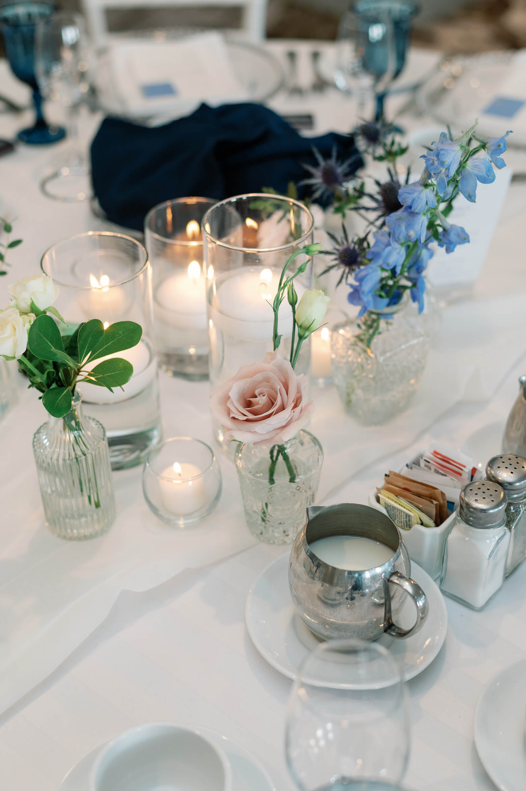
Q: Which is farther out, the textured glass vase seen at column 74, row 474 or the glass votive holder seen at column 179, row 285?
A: the glass votive holder
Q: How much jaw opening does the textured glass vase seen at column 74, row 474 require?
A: 5.3 centimetres
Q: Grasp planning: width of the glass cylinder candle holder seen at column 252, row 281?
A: 7.7 centimetres
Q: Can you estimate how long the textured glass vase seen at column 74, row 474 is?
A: 10.3 centimetres
